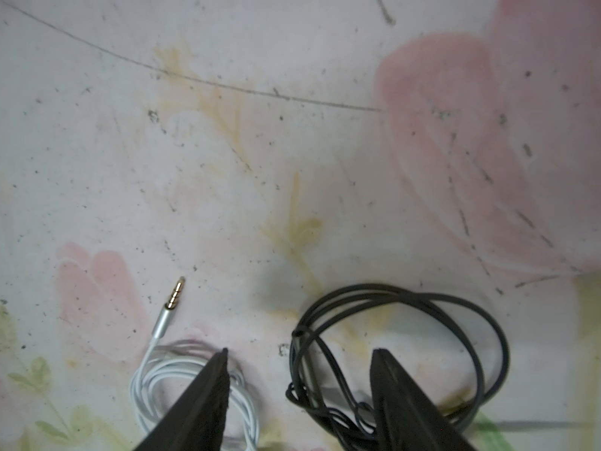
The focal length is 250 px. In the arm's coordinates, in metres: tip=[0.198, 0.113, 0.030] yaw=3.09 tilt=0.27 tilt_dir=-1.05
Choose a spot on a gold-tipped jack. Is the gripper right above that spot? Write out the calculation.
Gold-tipped jack: at (172, 301)
Spot straight below the gripper: (305, 333)
Offset right in the picture ≈ -0.065 m
Offset up in the picture ≈ 0.007 m
Picture right, in the arm's axes = (cos(yaw), sin(yaw)) = (cos(3.09), sin(3.09)) = (-0.999, 0.052)
Picture up, in the arm's axes = (-sin(yaw), cos(yaw)) = (-0.052, -0.999)
Move = offset right * picture right + offset up * picture up = -0.065 * (-0.999, 0.052) + 0.007 * (-0.052, -0.999) = (0.065, -0.010) m
Goal = tip + move = (0.198, 0.113) + (0.065, -0.010) = (0.263, 0.103) m
Length of the move = sqrt(0.065^2 + (-0.010)^2) = 0.066 m
Lined up (within 0.02 m)? 0.066 >= 0.02, so no
